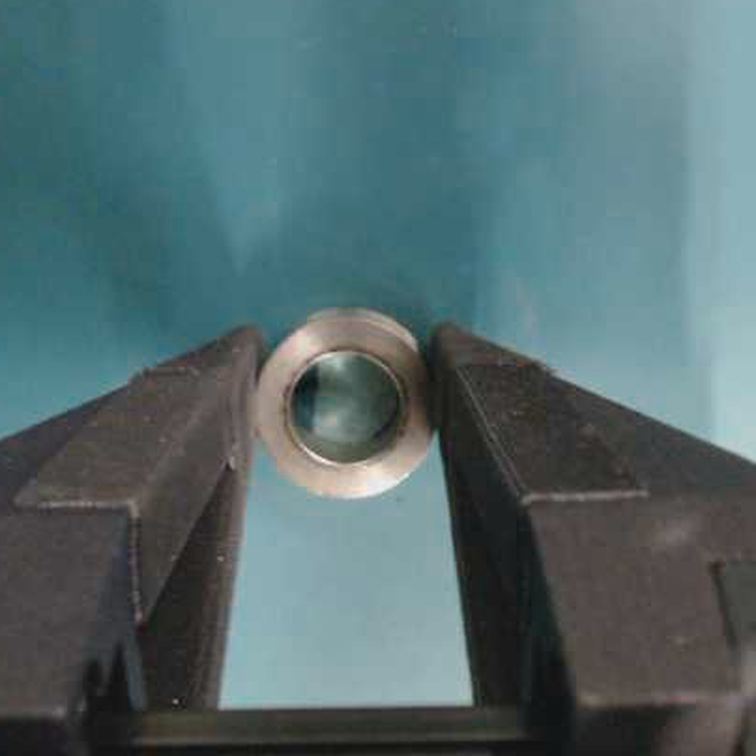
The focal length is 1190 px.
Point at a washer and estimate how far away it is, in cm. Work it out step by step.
Pixel: (343, 474)
Opposite edges: (332, 308), (348, 498)
Size in the image = sqrt((348 - 332)**2 + (498 - 308)**2) = 191 px
Real size ~ 2.8 cm
Depth = focal length * real size / size in the image = 1190 * 2.8 / 191 = 17.4 cm
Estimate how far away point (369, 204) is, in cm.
15.4
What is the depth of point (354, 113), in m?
0.15
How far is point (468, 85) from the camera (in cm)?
15.2
